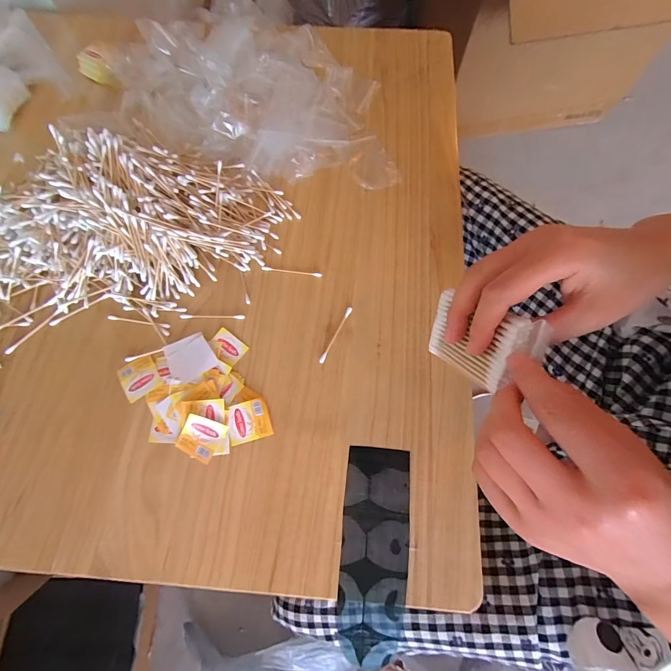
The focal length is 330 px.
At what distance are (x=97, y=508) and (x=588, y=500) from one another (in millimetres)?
393

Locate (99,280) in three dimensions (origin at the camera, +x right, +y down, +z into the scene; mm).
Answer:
(-272, -63, 383)

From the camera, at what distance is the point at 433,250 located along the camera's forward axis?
41.2 centimetres

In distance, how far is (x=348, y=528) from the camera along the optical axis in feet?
1.017

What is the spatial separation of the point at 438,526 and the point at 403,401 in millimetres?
118

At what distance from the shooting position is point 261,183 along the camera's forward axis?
1.426 feet

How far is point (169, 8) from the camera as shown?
132.6 cm

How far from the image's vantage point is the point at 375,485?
32.2 cm

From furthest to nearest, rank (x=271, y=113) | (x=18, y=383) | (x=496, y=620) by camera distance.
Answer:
(x=271, y=113) > (x=18, y=383) > (x=496, y=620)

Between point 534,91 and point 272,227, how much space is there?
3.943 ft

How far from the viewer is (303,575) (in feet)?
0.974

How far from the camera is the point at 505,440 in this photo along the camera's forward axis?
6.67 inches

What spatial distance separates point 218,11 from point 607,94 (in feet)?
4.888

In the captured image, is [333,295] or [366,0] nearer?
[333,295]

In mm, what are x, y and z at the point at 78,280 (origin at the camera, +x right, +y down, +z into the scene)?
(-289, -62, 375)

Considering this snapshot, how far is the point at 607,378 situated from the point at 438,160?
34.5cm

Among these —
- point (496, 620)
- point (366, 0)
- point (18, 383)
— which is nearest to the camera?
point (496, 620)

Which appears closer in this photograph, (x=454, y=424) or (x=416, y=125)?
(x=454, y=424)

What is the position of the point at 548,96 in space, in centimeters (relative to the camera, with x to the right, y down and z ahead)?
(71.8, -80.5, 112.6)

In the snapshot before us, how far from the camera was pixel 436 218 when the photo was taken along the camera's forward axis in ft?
1.404

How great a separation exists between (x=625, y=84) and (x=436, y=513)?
1680mm

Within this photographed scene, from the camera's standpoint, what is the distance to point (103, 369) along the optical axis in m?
0.363

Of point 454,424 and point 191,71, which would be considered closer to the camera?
point 454,424
